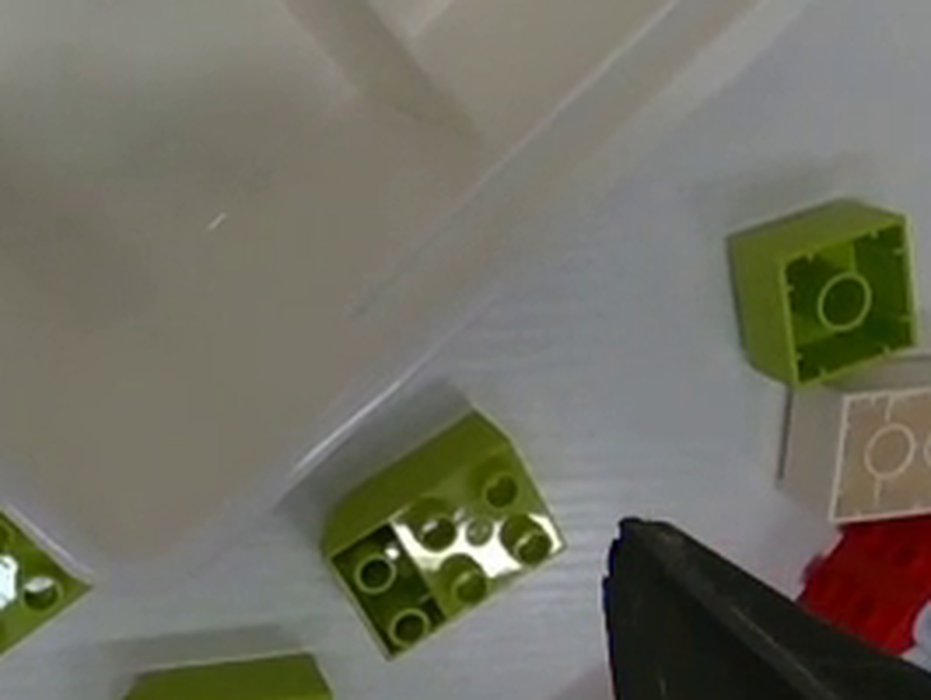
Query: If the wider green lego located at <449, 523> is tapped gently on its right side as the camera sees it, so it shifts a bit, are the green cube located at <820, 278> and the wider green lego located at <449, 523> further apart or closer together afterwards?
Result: Further apart.
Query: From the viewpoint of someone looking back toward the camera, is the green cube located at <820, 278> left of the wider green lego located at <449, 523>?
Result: Yes.
